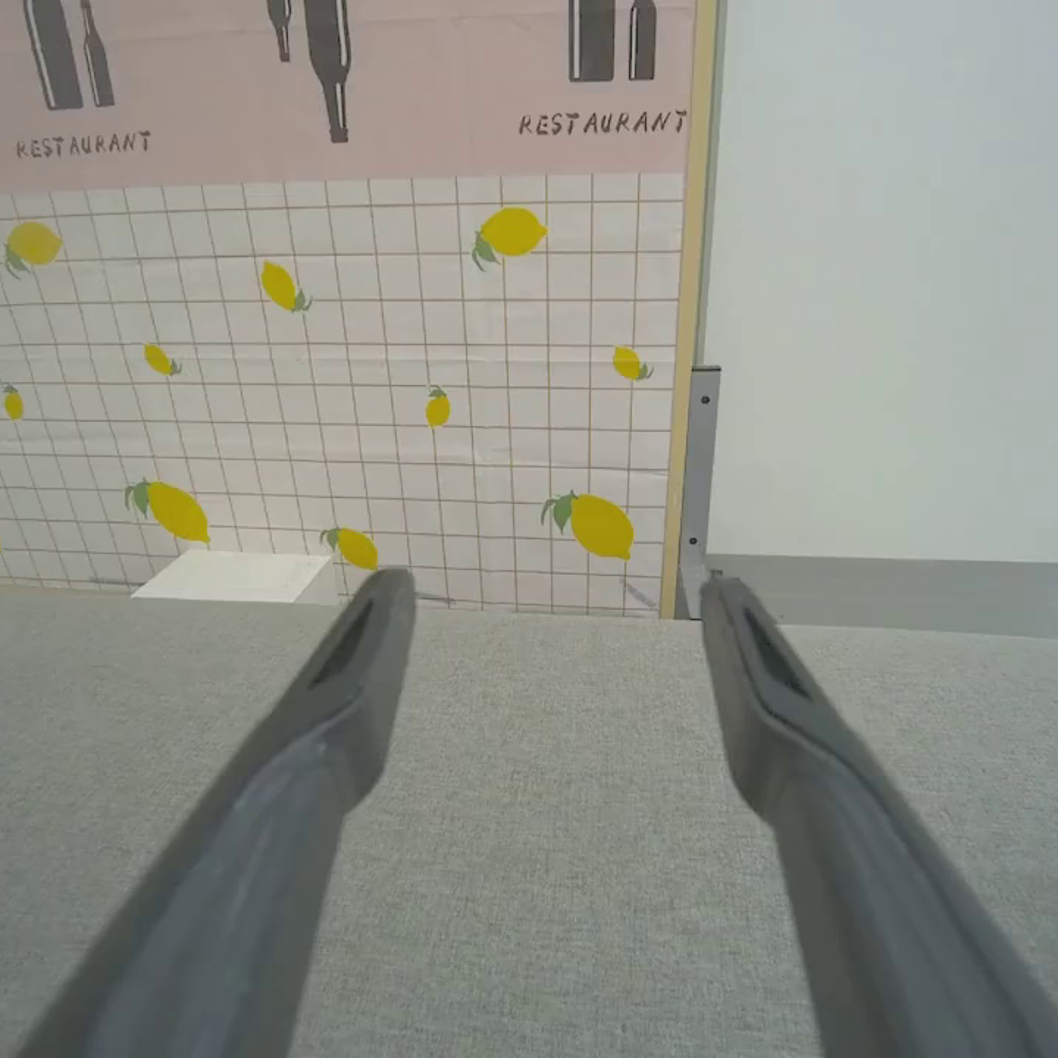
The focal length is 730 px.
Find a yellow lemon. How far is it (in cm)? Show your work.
Location: (155, 497)
Edges: (134, 485), (207, 531)
Size in the image = sqrt((207 - 134)^2 + (531 - 485)^2) = 86 px
Physical size: about 12.0 cm
Depth = focal length * physical size / size in the image = 730 * 12.0 / 86 = 101.9 cm
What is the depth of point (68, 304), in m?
0.917
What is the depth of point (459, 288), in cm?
84.5
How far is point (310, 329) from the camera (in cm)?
88.9
